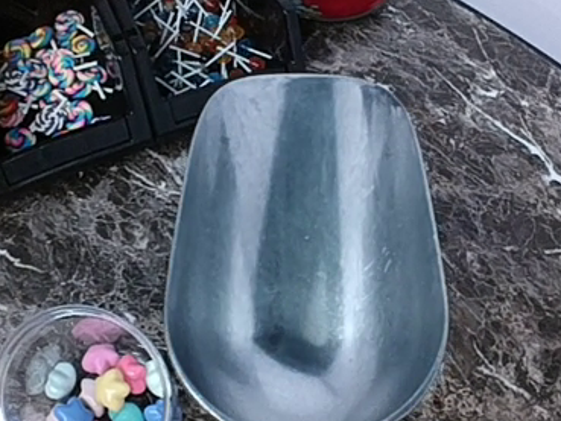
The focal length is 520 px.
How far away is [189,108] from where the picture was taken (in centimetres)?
34.9

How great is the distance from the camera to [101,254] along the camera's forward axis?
33.7 cm

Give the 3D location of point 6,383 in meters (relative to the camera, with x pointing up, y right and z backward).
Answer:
(-0.081, -0.129, -0.212)

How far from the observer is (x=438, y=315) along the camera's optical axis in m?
0.10

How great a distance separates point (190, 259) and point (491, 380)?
0.970ft

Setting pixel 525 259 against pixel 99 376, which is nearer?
pixel 99 376

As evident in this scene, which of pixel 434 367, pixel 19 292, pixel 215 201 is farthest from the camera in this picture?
pixel 19 292

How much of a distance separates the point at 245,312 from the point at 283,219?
2.5cm

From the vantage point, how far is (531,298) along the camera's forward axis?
36.2cm

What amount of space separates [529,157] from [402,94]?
12.8cm

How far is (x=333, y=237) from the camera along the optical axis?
4.98 inches

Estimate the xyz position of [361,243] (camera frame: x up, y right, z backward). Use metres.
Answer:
(-0.008, 0.019, -0.124)

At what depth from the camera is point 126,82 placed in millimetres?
328

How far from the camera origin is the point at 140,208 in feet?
1.17

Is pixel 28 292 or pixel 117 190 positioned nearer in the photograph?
pixel 28 292

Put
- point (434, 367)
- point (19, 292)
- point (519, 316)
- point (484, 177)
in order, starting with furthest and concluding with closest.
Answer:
point (484, 177)
point (519, 316)
point (19, 292)
point (434, 367)

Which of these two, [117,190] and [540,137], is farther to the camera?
[540,137]

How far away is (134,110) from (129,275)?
4.31 inches

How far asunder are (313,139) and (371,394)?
6.7 cm

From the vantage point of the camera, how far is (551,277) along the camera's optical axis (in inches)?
14.68

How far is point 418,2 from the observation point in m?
0.50

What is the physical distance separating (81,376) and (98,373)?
19mm

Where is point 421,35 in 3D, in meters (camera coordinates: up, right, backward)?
(0.170, 0.136, -0.473)
